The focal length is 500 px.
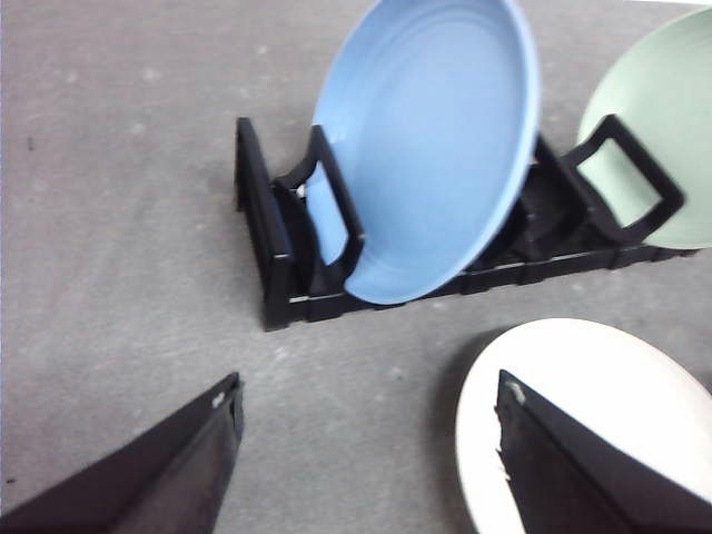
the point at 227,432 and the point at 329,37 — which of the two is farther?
the point at 329,37

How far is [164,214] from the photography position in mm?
379

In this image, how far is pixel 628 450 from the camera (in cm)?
34.1

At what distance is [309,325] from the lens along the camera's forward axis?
1.147 feet

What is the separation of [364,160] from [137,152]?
7.34 inches

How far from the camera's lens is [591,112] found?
1.580 feet

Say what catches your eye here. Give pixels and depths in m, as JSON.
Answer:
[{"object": "white plate", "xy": [579, 389], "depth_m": 0.360}, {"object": "pale green plate", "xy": [656, 134], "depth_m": 0.456}]

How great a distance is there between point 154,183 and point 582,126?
38.9 centimetres

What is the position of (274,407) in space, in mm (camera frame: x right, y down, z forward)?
(-59, 87, 310)

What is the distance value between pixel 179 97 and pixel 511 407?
44.6 centimetres

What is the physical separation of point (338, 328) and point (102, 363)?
0.482 feet

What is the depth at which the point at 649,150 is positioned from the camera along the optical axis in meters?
0.459

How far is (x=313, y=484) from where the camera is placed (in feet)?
0.946

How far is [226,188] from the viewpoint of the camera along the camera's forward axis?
16.06 inches

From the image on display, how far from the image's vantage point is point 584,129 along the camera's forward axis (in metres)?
0.485

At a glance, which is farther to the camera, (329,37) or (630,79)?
(329,37)

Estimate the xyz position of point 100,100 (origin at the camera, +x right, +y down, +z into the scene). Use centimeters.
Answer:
(-23.2, -14.3, 43.8)

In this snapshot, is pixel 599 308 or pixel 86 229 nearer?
pixel 86 229
